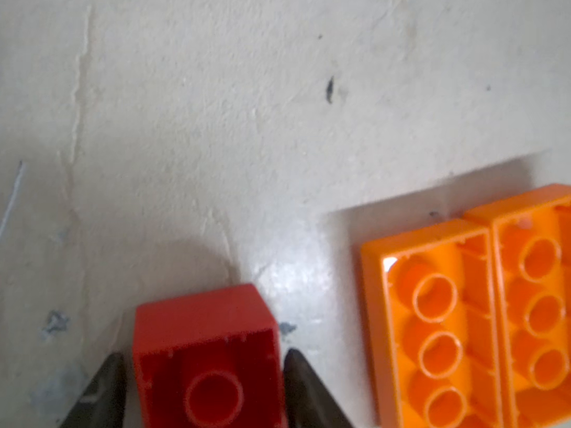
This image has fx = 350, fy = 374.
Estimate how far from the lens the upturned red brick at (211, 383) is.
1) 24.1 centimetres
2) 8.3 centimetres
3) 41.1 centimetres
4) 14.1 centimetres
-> 2
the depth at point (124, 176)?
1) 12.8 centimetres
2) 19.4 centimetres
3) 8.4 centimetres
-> 3
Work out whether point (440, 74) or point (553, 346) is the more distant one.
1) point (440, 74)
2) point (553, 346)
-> 2
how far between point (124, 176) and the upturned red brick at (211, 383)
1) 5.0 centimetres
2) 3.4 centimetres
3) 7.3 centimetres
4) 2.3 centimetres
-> 1
